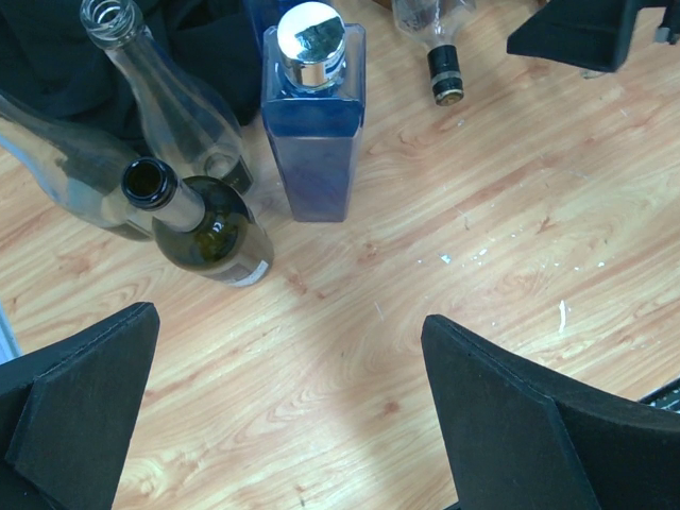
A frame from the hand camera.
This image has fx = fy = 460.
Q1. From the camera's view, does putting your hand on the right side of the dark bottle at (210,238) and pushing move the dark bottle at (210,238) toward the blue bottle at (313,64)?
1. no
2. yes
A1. 1

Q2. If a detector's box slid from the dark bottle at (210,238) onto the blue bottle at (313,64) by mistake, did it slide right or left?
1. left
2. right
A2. 2

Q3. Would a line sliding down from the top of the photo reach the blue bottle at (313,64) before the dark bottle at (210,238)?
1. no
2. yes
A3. 2

